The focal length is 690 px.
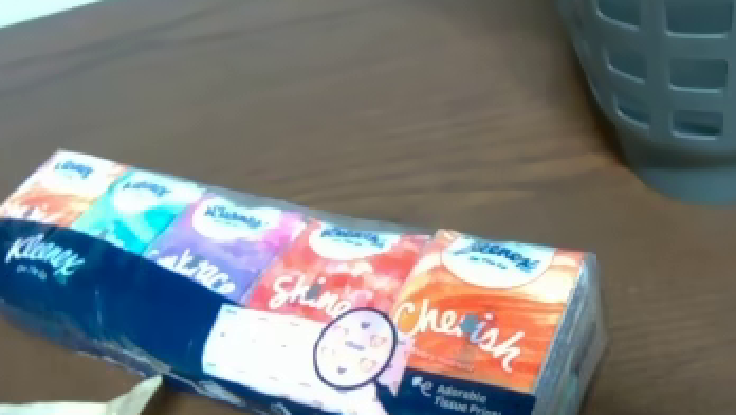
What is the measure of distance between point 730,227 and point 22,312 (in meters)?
0.297

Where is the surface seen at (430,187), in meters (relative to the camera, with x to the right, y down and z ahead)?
(0.031, -0.009, 0.335)

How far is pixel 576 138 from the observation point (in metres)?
0.328

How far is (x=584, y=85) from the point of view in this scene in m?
0.355

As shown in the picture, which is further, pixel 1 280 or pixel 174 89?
pixel 174 89

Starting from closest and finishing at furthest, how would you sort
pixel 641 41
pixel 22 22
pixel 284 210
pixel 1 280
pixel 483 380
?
pixel 483 380
pixel 641 41
pixel 284 210
pixel 1 280
pixel 22 22

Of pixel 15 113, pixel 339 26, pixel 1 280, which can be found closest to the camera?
pixel 1 280

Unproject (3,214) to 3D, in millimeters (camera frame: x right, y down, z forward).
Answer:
(-159, 4, 322)

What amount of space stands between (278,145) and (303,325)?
19.4 centimetres

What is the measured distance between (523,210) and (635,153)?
0.055 metres

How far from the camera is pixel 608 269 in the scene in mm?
268

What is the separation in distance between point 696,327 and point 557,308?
0.252 feet

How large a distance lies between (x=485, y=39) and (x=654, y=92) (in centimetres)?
18.9

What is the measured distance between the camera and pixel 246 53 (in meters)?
0.487

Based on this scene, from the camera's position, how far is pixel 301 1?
522 mm

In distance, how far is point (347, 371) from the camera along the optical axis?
205 millimetres

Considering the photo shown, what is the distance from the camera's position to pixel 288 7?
1.707ft

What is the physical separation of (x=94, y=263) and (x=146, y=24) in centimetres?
34.1

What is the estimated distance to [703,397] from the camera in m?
0.218

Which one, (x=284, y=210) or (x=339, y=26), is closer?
(x=284, y=210)

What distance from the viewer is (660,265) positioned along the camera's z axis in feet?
0.858

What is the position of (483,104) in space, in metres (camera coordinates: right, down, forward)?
(0.063, -0.055, 0.369)

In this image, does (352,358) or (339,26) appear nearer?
(352,358)
